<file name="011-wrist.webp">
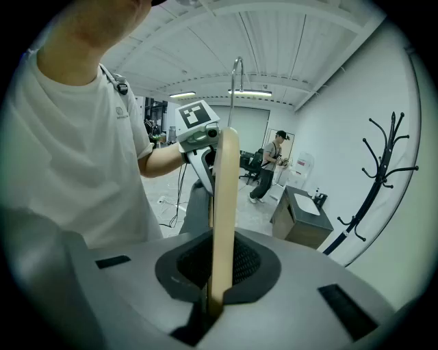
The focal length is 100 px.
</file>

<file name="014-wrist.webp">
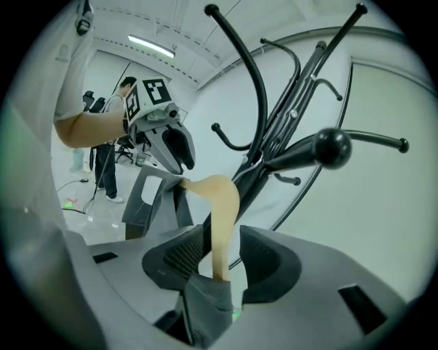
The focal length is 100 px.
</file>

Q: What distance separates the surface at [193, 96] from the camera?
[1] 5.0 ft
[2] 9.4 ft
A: 2
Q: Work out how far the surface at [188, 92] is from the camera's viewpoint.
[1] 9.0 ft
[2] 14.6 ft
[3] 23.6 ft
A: 1
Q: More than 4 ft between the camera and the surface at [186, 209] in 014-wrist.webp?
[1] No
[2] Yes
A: 1
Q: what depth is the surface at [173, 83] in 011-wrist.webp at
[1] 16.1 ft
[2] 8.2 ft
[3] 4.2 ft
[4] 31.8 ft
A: 2
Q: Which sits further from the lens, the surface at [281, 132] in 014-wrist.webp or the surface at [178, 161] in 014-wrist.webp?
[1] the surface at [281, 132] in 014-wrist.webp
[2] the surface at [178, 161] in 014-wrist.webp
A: 2
